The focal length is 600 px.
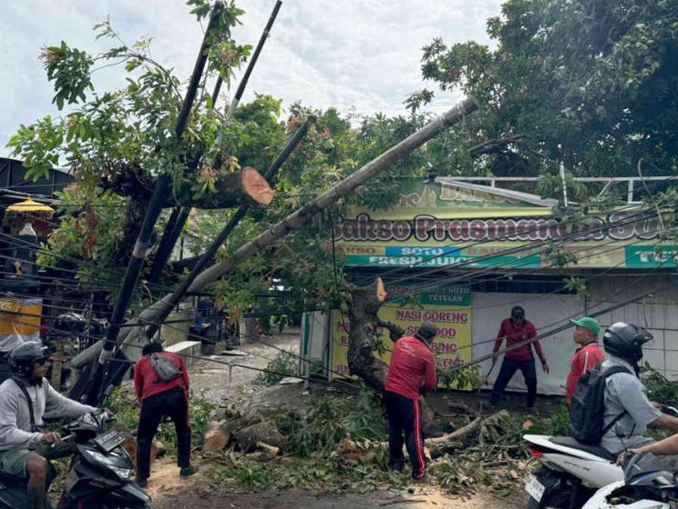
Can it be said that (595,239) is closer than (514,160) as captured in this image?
Yes

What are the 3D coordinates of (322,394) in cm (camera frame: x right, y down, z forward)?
(-29, 247, 1065)

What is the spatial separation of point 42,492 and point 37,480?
4.2 inches

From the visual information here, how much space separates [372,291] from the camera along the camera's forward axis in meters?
8.52

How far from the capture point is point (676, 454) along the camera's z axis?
4.08 m

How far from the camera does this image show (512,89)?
13.2 m

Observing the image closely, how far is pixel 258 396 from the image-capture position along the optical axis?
435 inches

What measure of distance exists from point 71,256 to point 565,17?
1054 cm

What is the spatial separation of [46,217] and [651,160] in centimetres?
1261

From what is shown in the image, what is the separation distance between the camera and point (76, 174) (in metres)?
6.55

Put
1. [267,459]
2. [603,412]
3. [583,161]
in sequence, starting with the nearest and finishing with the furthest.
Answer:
[603,412]
[267,459]
[583,161]

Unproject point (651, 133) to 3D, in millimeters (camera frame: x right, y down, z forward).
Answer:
(6511, -2530, 12764)

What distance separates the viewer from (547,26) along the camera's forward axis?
12925 millimetres

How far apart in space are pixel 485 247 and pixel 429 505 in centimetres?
462

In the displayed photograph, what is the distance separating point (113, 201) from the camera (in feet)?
28.2

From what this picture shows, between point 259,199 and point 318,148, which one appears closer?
point 259,199

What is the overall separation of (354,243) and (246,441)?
397 centimetres

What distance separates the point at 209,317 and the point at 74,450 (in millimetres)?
3394

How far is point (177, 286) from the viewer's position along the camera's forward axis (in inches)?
305

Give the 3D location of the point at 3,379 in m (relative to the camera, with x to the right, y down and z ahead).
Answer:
(-6.54, 2.43, 11.52)

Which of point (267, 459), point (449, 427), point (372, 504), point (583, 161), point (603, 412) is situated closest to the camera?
point (603, 412)

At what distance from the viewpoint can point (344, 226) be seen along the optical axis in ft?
33.3

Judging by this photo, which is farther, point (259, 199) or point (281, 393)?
point (281, 393)
